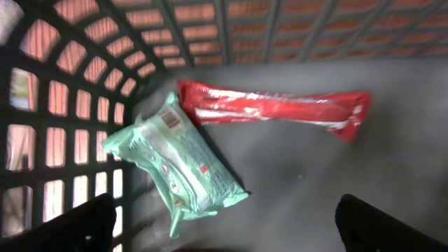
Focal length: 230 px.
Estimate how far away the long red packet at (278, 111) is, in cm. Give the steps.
Actual size ≈ 18.7 cm
Edges: (181, 105), (365, 117)
Apparent size = √((365 - 181)² + (117 - 105)²) = 184 px
Distance = focal length · actual size / apparent size = 230 · 18.7 / 184 = 23.4 cm
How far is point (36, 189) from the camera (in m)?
0.140
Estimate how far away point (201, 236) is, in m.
0.232
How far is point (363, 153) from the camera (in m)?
0.228
